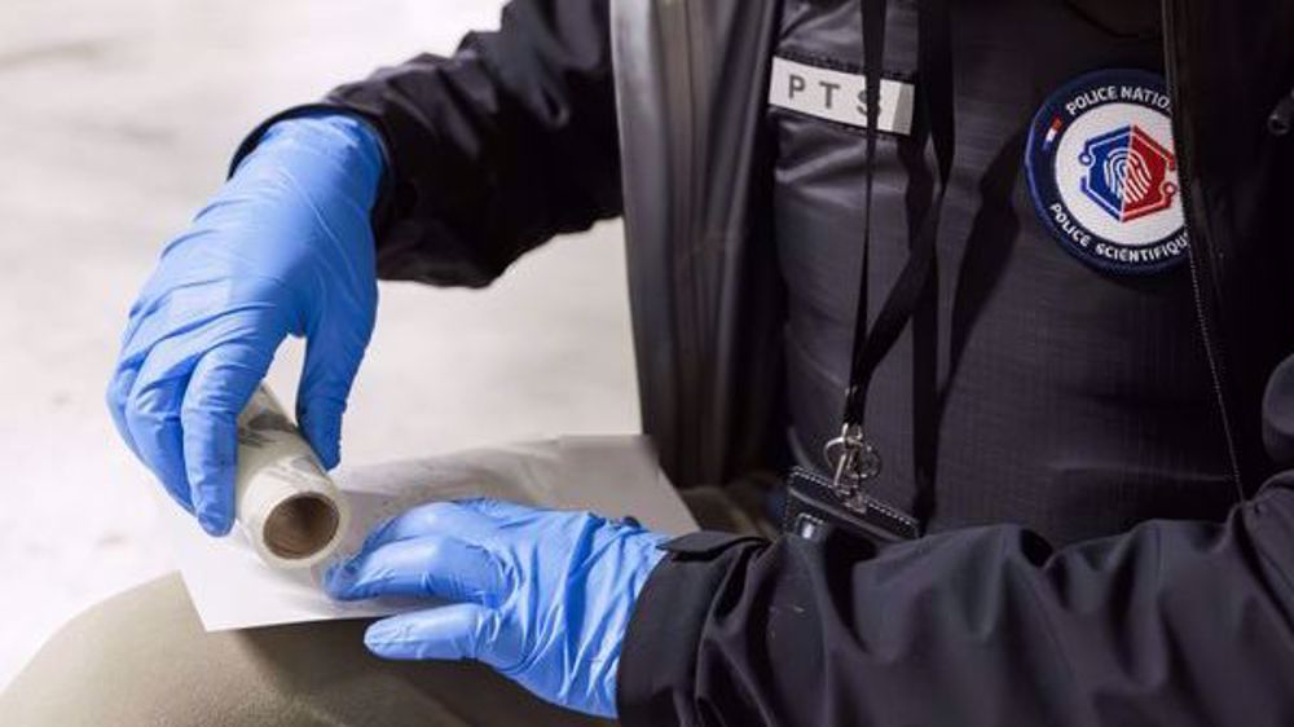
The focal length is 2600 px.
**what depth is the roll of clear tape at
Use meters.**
About 1.26 meters

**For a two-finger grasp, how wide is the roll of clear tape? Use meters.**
About 0.05 meters

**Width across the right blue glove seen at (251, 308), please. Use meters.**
About 0.12 meters

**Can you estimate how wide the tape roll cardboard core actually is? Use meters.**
About 0.04 meters

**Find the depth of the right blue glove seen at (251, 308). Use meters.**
About 1.36 meters

